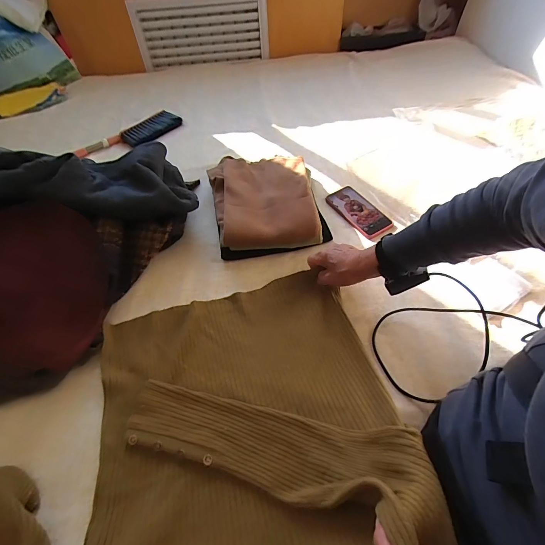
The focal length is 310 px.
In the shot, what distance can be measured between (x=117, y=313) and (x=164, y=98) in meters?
0.785

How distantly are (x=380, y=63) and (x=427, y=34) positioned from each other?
28.9 cm

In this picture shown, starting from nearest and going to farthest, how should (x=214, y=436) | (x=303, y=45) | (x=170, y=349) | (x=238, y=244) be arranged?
(x=214, y=436), (x=170, y=349), (x=238, y=244), (x=303, y=45)

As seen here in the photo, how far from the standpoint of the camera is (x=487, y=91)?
3.185 feet

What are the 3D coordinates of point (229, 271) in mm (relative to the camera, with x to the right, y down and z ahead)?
(-90, -3, 652)

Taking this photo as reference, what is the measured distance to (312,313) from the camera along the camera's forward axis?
0.573 meters

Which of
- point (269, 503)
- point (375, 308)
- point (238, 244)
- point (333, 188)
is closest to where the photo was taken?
point (269, 503)

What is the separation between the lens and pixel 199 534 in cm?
37.1

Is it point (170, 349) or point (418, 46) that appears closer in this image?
point (170, 349)

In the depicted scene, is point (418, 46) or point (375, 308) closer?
point (375, 308)

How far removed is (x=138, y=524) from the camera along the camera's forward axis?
1.214 feet

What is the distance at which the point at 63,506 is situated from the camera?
39.7cm

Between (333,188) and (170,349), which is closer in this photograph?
(170,349)

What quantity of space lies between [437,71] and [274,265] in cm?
95.9

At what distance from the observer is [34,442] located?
1.470 feet

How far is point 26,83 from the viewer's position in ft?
3.593

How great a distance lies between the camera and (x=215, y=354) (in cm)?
52.1

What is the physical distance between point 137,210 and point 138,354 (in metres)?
0.278

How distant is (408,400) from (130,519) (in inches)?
15.90

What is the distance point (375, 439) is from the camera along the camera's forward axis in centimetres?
38.1

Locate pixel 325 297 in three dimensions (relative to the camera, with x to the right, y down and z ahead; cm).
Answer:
(10.1, 4.7, 58.8)

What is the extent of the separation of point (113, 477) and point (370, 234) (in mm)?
625

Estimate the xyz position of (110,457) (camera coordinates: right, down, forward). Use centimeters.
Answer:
(-22.1, 25.2, 42.2)
